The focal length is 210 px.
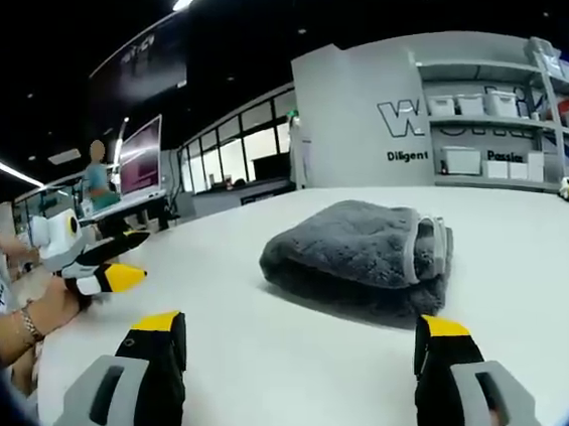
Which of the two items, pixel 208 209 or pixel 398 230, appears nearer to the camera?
pixel 398 230

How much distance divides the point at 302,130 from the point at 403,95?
1471 mm

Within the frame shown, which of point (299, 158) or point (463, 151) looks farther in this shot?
point (299, 158)

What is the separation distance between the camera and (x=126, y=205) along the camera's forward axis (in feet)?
1.48

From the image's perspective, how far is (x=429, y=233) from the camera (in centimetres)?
17.9

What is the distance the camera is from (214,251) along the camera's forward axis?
391 mm

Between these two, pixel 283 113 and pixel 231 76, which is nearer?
pixel 231 76

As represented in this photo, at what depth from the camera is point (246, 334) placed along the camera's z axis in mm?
159

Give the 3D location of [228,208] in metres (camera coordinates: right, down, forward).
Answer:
(-0.679, -0.051, 2.513)

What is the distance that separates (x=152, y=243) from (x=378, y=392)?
61.8 centimetres

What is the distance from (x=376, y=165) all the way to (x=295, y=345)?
2.70m

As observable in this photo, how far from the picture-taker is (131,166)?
635mm

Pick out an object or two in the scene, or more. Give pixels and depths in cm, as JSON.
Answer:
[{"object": "towel", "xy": [360, 257], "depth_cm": 15.4}]

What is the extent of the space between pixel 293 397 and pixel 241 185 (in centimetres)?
271.1

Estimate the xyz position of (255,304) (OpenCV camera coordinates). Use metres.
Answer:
(-0.031, 0.093, 0.203)

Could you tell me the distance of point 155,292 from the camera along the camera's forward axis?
0.802ft

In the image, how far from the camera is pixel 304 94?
2.71 m

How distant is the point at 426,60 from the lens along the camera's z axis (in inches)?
65.22
